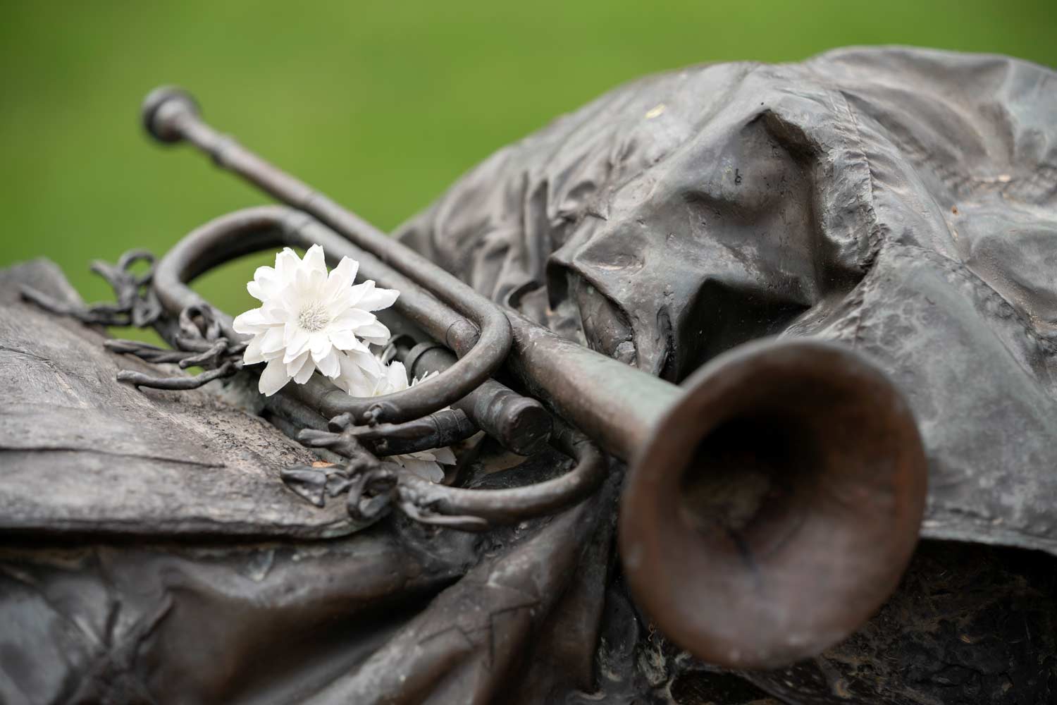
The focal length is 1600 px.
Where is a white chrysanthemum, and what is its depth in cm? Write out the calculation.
Position in the image: (312, 319)
Edge pixels: (236, 330), (394, 300)
Span in pixels = √((394 - 236)² + (330 - 300)²) = 161 px
Actual span ≈ 6.4 cm
Depth = focal length · actual span / span in pixels = 1600 · 6.4 / 161 = 63.6 cm
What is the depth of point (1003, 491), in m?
0.55
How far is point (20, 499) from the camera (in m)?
0.53
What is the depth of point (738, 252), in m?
0.64
